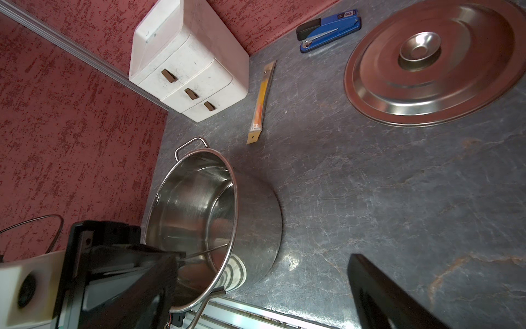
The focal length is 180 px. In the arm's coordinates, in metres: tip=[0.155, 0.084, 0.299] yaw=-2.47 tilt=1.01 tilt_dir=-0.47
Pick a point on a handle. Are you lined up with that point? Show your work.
Handle: pixel (210, 250)
Going straight down, the gripper lands at: (355, 255)
Error right in the picture ≈ -0.338 m
Error up in the picture ≈ 0.007 m
Picture right, in the arm's axes = (cos(yaw), sin(yaw)) = (cos(-2.47), sin(-2.47)) = (-0.783, -0.622)
Picture up, in the arm's axes = (-sin(yaw), cos(yaw)) = (0.622, -0.783)
Move = error right · picture right + error up · picture up = -0.338 · (-0.783, -0.622) + 0.007 · (0.622, -0.783) = (0.269, 0.205) m
New position = tip + move = (0.155, 0.084) + (0.269, 0.205) = (0.424, 0.289) m
Length of the move = √(0.269² + 0.205²) = 0.338 m
Lined up (within 0.02 m)? 0.338 ≥ 0.02, so no
